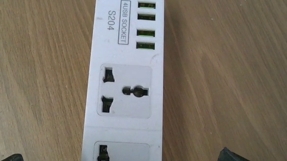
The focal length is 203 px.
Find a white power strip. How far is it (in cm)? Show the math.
Pixel: (124, 105)
Edge pixels: (86, 101), (162, 102)
Size in the image = sqrt((162 - 86)^2 + (102 - 101)^2) = 76 px
True size ≈ 4.8 cm
Distance = focal length * true size / size in the image = 203 * 4.8 / 76 = 12.8 cm
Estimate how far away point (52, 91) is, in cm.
15.8
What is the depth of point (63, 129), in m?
0.15
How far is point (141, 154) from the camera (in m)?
0.12
